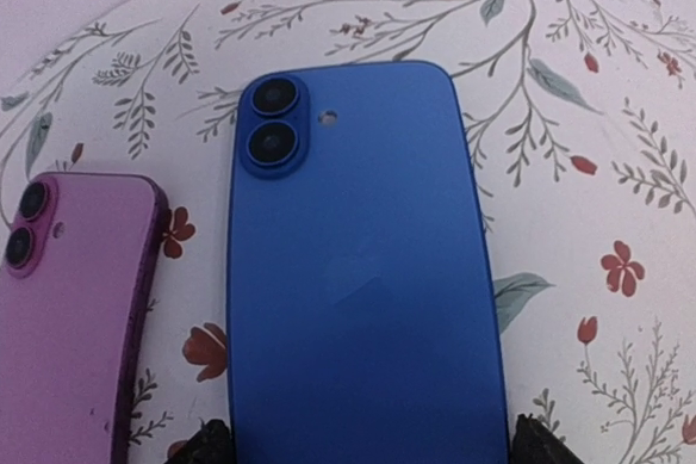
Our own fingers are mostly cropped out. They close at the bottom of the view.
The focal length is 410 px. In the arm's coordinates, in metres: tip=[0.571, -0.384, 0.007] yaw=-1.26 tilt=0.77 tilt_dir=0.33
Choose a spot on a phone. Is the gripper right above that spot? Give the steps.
Phone: pixel (368, 387)
Spot straight below the gripper: (372, 444)
Gap right in the image: about -0.001 m
Gap up in the image: about 0.015 m
Image right, in the arm's axes = (cos(yaw), sin(yaw)) = (cos(-1.26), sin(-1.26)) = (0.306, -0.952)
Image up, in the arm's axes = (-sin(yaw), cos(yaw)) = (0.952, 0.306)
Move = gap right * image right + gap up * image up = -0.001 * (0.306, -0.952) + 0.015 * (0.952, 0.306) = (0.014, 0.006) m
Goal = tip + move = (0.571, -0.384) + (0.014, 0.006) = (0.585, -0.378) m
Length of the move = sqrt(0.014^2 + 0.006^2) = 0.015 m
Lined up (within 0.02 m)? 0.015 < 0.02, so yes
